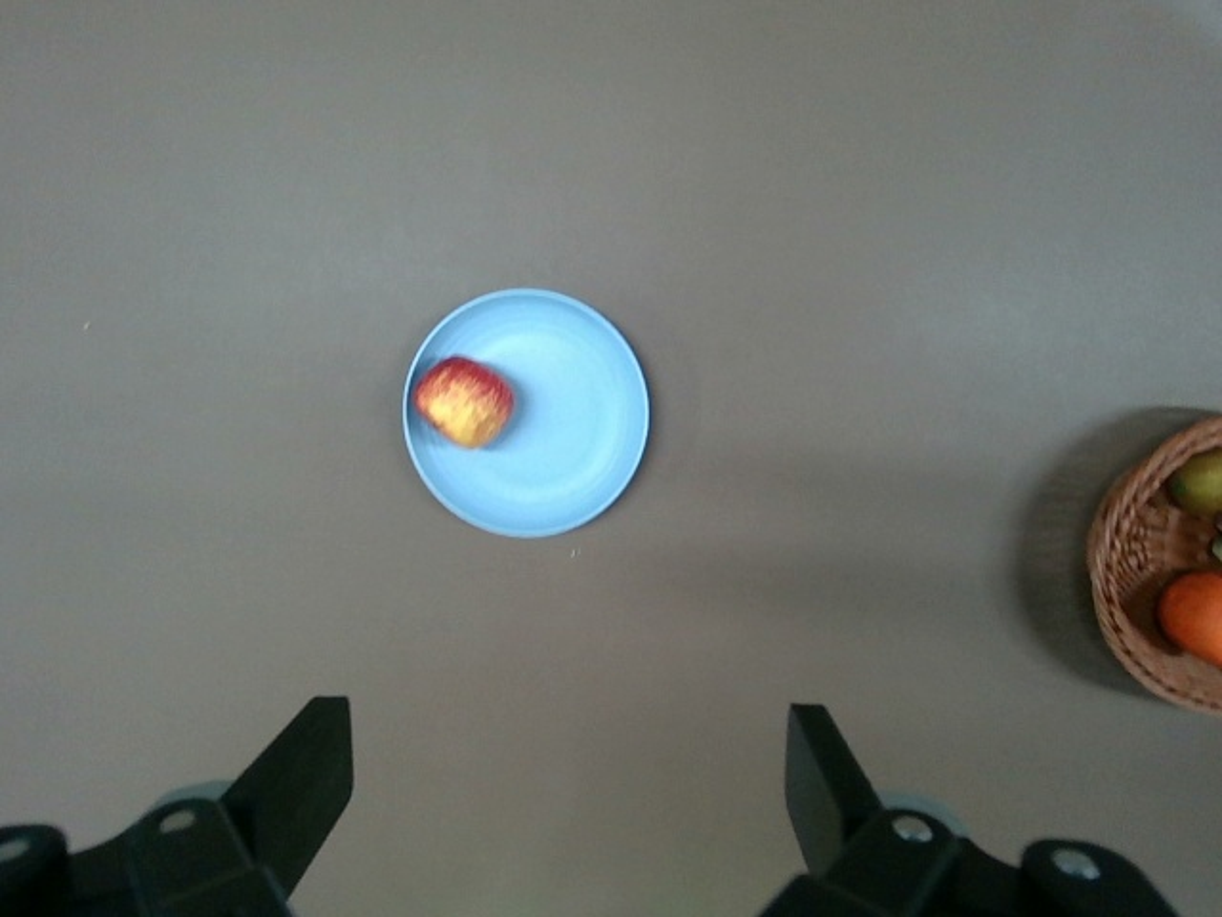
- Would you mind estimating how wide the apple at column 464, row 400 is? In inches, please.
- That'd be about 2.8in.
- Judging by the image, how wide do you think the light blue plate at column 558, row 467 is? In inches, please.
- I'd put it at 7.8in.
